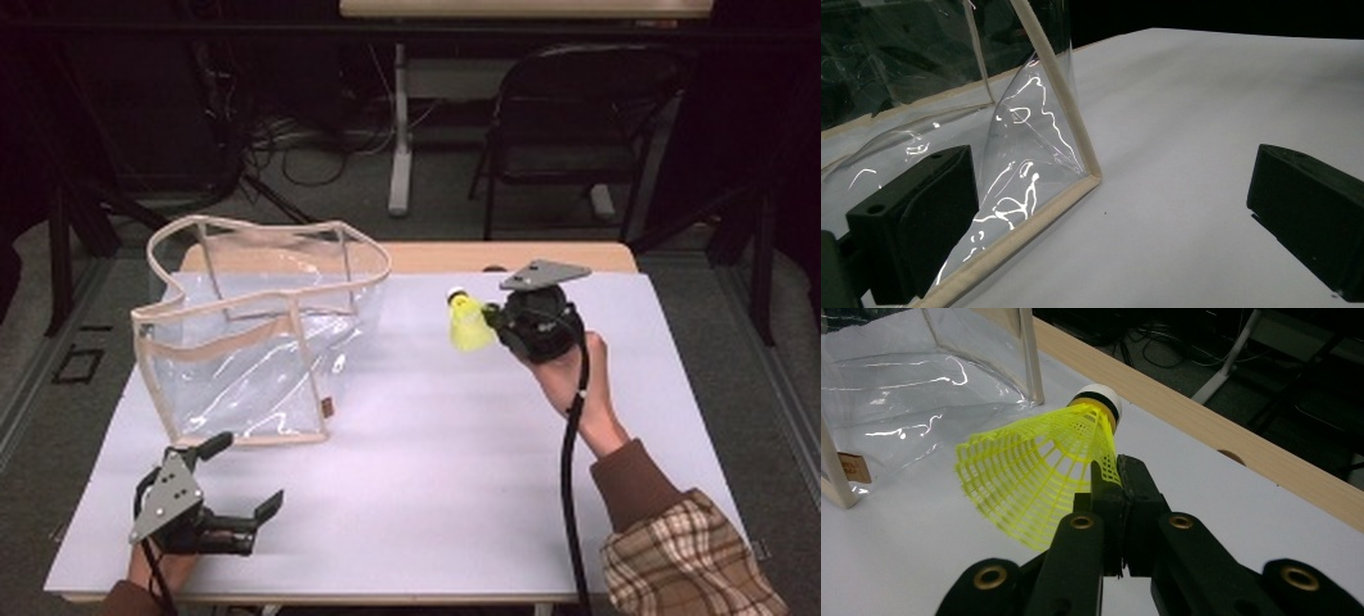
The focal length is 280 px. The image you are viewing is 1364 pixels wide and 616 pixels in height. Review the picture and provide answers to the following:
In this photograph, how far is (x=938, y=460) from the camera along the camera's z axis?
0.290m

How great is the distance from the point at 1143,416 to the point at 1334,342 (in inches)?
28.28

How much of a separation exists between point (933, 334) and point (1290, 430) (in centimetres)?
154.7

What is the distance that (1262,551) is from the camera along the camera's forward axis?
0.865 feet

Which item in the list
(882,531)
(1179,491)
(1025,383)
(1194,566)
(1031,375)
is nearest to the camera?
(1194,566)

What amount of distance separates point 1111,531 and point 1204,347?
191.4 cm

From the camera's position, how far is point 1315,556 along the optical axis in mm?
265

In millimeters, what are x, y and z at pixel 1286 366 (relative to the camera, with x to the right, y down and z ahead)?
(1151, -562, 1634)

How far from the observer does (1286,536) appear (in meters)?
0.274

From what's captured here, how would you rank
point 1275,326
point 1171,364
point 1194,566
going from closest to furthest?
1. point 1194,566
2. point 1275,326
3. point 1171,364

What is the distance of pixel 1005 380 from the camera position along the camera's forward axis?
0.370m

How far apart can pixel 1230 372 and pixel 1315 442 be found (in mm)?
544

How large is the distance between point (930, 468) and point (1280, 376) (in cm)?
190.6

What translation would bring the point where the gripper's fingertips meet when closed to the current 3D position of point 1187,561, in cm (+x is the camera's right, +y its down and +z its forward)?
(1.1, 1.4, -5.4)

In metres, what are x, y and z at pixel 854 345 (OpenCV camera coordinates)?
(-0.332, -0.162, 0.388)

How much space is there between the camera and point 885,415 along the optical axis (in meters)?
0.316

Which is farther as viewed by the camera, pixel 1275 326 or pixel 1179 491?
pixel 1275 326

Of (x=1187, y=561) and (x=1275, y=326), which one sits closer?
(x=1187, y=561)

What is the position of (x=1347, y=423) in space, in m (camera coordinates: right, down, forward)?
(0.713, -0.108, 0.771)

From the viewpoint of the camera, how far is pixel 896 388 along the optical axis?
1.120 feet

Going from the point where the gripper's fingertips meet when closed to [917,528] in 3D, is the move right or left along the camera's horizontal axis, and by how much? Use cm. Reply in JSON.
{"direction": "left", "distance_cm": 16.3}

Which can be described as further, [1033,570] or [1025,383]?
[1025,383]

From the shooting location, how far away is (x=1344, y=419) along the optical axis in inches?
30.50

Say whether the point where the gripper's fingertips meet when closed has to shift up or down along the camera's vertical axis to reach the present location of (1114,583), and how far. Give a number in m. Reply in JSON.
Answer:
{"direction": "down", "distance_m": 0.095}

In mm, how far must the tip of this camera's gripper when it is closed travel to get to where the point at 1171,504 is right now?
191

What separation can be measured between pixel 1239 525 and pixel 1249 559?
0.109 feet

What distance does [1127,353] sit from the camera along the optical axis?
1.602m
